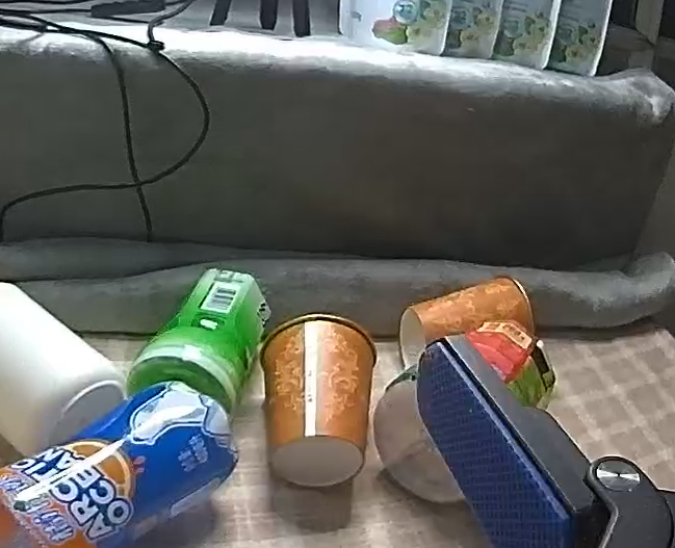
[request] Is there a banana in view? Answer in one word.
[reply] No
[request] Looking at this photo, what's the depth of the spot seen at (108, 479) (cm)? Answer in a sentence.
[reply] In camera coordinates, the spot seen at (108, 479) has a depth of 25.7 cm.
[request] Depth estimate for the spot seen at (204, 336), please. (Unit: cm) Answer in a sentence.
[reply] The z-distance from the camera to the spot seen at (204, 336) is 35.7 cm.
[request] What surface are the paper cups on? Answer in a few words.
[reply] A beige checked cloth
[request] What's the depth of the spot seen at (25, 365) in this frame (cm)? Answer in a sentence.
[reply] The estimated depth of the spot seen at (25, 365) from the camera is 29.4 cm.
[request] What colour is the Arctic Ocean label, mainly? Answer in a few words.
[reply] Mainly blue
